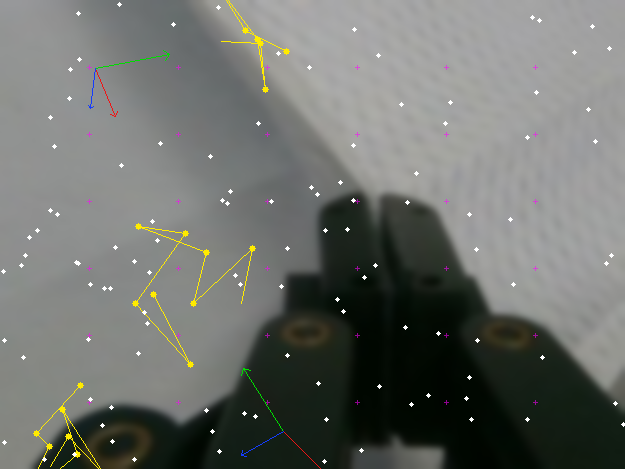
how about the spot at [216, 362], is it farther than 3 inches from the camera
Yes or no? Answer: Yes.
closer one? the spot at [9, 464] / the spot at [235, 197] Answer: spot at [9, 464]
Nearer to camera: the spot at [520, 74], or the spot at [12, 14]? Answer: spot at [12, 14]
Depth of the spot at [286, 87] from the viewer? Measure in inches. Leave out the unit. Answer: 5.1
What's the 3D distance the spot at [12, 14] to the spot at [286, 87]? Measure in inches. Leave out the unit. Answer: 2.3
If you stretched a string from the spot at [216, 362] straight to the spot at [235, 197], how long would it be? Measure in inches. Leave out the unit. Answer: 1.4
